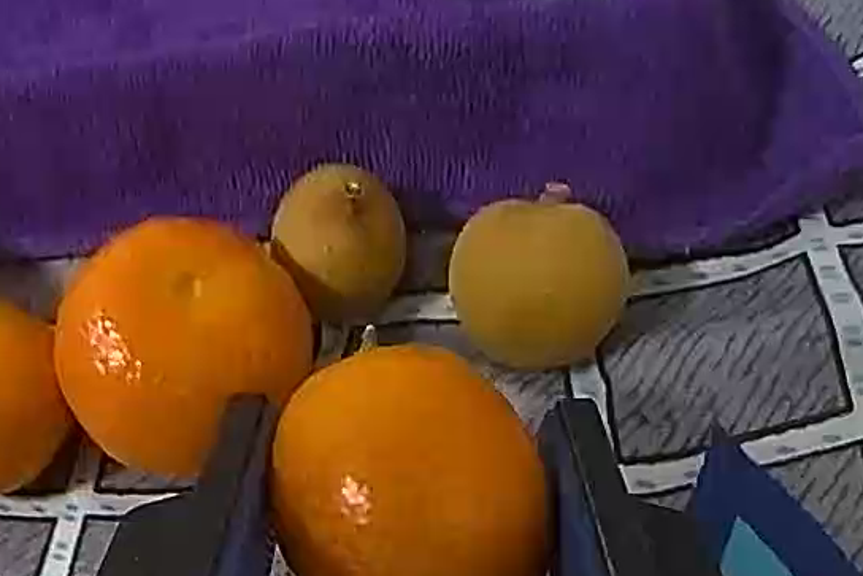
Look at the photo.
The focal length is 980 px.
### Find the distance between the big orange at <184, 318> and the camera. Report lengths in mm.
139

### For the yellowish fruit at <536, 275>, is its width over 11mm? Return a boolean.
true

